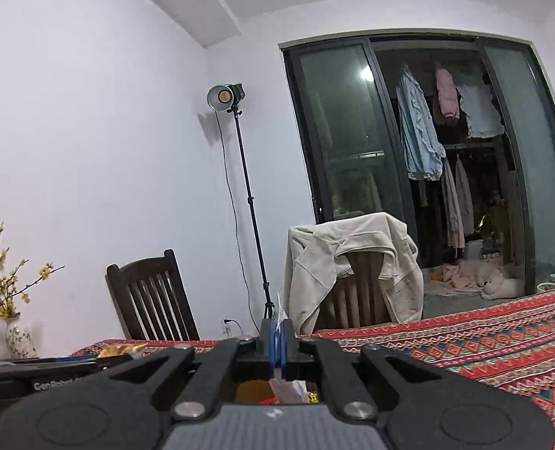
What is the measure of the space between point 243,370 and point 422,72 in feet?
9.77

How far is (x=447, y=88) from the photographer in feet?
6.69

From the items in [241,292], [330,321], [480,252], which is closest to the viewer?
[330,321]

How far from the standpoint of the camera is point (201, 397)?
5.6cm

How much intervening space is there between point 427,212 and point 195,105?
2570mm

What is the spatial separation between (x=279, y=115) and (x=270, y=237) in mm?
844

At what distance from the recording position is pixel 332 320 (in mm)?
1145

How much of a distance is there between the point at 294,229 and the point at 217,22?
1.74m

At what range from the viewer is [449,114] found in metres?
2.05

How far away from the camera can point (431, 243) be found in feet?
9.73

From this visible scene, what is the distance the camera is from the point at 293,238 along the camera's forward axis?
1163 millimetres

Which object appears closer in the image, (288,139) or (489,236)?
(288,139)

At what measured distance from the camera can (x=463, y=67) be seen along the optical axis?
2118 millimetres

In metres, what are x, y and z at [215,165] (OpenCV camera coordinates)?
(-0.398, -0.389, 1.791)

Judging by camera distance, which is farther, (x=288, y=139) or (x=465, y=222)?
(x=465, y=222)

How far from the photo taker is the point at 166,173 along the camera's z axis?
1316 millimetres

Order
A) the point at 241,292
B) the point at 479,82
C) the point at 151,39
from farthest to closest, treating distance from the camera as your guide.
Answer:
1. the point at 479,82
2. the point at 241,292
3. the point at 151,39

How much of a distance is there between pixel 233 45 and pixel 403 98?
1.53 m

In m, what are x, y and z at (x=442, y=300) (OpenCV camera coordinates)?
(1.585, 0.682, 2.338)

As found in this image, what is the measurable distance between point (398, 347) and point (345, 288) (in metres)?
0.66

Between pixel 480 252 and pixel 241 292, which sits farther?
pixel 480 252

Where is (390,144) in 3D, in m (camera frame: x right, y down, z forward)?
(0.775, -0.576, 1.836)

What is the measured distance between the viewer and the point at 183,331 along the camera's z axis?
1.14m
